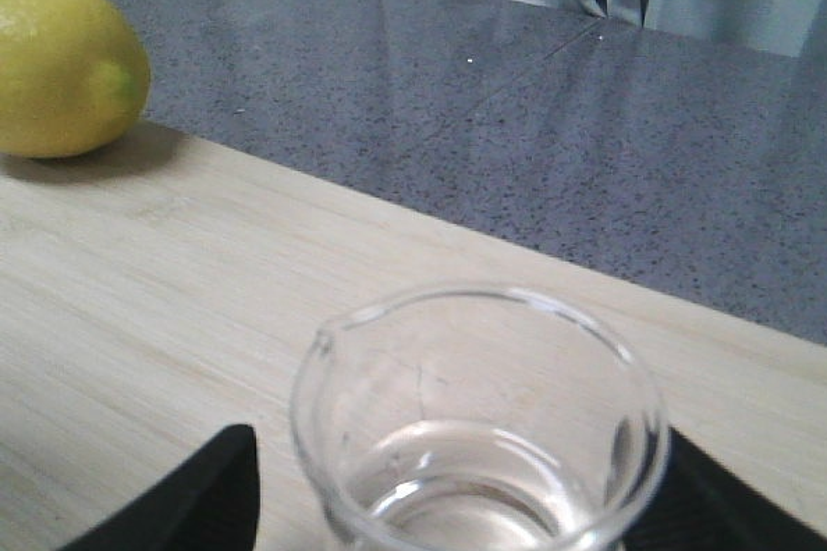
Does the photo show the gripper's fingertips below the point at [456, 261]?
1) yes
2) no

1) yes

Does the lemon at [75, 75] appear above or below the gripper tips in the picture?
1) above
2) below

1) above

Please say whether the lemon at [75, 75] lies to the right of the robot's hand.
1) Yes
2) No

2) No

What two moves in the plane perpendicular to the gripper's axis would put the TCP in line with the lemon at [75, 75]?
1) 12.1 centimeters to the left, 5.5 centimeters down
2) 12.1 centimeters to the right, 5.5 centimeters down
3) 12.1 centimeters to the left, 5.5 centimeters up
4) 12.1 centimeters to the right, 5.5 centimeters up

3) 12.1 centimeters to the left, 5.5 centimeters up

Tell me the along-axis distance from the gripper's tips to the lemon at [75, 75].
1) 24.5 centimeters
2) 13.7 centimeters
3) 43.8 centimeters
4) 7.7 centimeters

2) 13.7 centimeters

